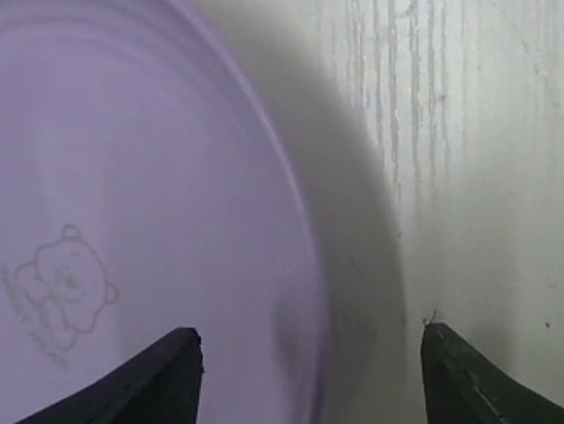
Find the depth of the surface at [260, 350].
1. 9.4 cm
2. 2.3 cm
3. 19.1 cm
4. 4.6 cm
Answer: 3
Is the surface at [149, 142] or is the surface at [460, 200] the farther one from the camera?
1. the surface at [460, 200]
2. the surface at [149, 142]
Answer: 2
distance the surface at [397, 24] and the surface at [149, 142]
1. 4.7 cm
2. 1.7 cm
3. 2.8 cm
4. 7.8 cm
Answer: 4
From this vantage point, how far off is the surface at [360, 54]?
1. 73.1 cm
2. 16.9 cm
3. 27.5 cm
4. 44.8 cm
Answer: 2
Camera distance of the surface at [161, 63]?
1. 18.8 cm
2. 9.8 cm
Answer: 1
how far the surface at [460, 200] from the surface at [360, 54]
1. 2.9 cm
2. 4.4 cm
Answer: 2
Let me know the depth of the surface at [397, 24].
1. 46.3 cm
2. 32.7 cm
3. 23.1 cm
4. 16.4 cm
Answer: 4
